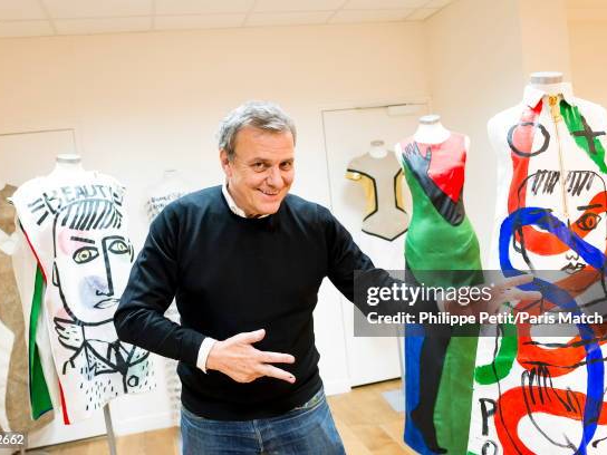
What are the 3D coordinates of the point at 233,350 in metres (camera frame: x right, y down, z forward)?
(-0.15, 0.26, 1.19)

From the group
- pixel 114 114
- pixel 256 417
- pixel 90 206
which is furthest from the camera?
pixel 114 114

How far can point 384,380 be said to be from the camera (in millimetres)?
4317

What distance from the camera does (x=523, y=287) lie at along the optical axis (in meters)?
1.95

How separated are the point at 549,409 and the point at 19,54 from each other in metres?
3.52

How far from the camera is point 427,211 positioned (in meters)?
2.48

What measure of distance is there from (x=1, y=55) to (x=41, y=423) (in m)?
2.32

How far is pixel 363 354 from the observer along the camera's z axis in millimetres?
4248

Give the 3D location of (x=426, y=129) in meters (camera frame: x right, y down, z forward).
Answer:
(0.56, -0.45, 2.63)

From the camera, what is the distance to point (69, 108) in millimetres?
3643

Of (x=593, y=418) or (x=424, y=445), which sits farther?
(x=424, y=445)

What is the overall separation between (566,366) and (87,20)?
3.12 metres

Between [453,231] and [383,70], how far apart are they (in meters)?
2.11

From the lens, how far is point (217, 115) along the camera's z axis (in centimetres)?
391

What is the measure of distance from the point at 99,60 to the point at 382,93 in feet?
6.45

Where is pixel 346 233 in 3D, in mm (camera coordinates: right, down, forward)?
(118, 17, 1580)

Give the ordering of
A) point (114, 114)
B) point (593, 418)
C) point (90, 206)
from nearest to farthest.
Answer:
1. point (593, 418)
2. point (90, 206)
3. point (114, 114)

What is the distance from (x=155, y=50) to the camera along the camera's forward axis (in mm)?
3778

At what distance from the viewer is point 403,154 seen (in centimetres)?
263

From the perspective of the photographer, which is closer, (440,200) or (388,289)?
(388,289)

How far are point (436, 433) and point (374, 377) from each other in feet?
5.96

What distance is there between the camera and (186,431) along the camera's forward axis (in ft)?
4.76

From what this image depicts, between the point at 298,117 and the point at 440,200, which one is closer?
the point at 440,200
